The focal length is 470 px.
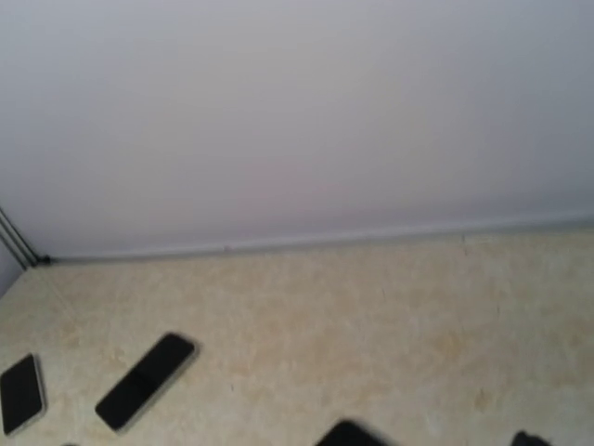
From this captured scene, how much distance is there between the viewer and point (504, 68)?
480 millimetres

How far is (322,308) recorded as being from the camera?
1.893 feet

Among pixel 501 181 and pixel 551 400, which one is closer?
pixel 551 400

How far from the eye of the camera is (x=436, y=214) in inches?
24.83

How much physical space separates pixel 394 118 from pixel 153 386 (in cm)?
43.9

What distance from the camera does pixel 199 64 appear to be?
1.923 feet

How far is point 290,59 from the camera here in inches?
21.56

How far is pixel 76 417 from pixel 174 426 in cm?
16.0

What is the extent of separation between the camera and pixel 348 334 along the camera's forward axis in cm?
53.0

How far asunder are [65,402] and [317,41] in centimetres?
57.0

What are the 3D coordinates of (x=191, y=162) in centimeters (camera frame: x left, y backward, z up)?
(15.0, -69.5, 9.1)

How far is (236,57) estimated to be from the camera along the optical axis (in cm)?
56.5

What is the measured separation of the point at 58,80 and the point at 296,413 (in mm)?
584

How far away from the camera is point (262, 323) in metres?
0.593

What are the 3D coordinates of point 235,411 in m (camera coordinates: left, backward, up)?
(0.062, -0.494, -0.204)

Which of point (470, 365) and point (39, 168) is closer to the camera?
point (470, 365)

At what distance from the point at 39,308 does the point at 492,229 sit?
2.559ft

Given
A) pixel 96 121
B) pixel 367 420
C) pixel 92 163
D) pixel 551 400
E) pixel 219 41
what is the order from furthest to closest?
pixel 92 163 → pixel 96 121 → pixel 219 41 → pixel 367 420 → pixel 551 400

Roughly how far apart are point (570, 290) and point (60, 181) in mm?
815

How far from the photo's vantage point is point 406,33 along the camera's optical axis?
0.490 meters

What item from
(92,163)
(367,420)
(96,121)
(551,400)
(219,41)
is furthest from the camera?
(92,163)

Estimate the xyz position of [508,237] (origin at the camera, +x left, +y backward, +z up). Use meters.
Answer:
(-0.270, -0.563, -0.018)

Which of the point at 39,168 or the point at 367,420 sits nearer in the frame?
the point at 367,420
